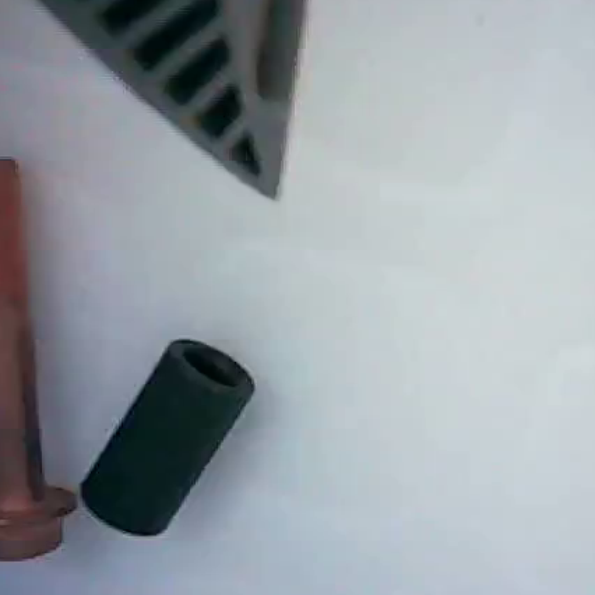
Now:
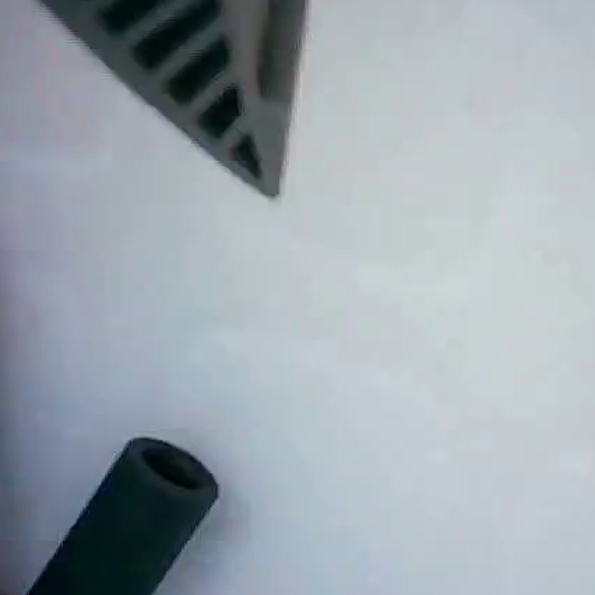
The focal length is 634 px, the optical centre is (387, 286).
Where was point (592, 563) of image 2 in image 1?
out of view
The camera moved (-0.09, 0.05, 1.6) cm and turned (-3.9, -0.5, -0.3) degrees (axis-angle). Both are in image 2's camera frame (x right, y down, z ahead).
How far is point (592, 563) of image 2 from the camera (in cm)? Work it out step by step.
Match in image 1: out of view, so can't triangulate
Depth: about 22.3 cm
